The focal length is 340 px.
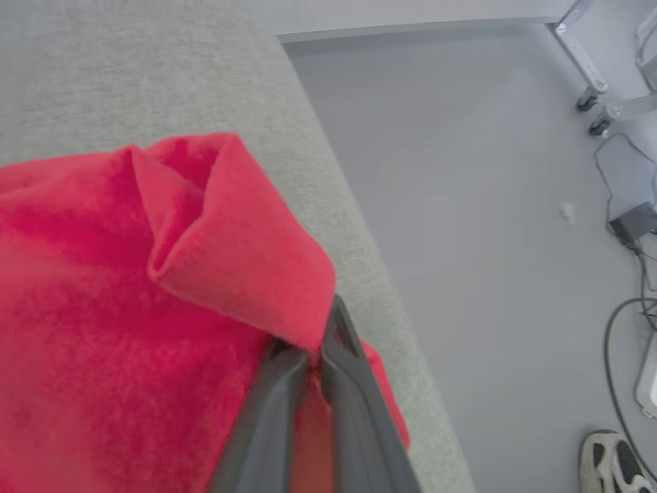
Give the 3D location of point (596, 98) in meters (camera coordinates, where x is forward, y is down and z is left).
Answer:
(0.814, -0.348, -0.628)

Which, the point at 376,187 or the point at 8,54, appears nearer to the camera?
the point at 8,54

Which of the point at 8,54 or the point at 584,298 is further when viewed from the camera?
the point at 584,298

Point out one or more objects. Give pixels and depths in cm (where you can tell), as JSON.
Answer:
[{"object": "plain grey floor", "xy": [470, 205], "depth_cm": 62.0}, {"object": "power strip", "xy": [654, 387]}, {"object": "red garment", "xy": [74, 288]}]

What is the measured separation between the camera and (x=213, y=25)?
0.854 feet

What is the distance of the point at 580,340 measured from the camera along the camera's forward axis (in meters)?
0.585

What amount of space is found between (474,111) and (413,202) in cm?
27.0

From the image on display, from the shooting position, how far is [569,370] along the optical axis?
561 mm

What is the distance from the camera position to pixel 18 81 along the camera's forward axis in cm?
18.6

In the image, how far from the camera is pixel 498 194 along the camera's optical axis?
0.646m

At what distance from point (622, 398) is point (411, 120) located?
0.592m

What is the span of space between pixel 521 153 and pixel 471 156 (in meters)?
0.118

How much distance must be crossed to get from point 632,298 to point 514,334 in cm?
28.6

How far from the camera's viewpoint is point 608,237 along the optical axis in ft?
2.237

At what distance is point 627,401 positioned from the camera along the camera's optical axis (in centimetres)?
57.3

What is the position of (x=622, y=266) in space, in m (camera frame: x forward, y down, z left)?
(0.667, 0.038, -0.558)

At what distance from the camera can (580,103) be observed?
0.798 metres

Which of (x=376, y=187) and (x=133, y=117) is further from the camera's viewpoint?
(x=376, y=187)
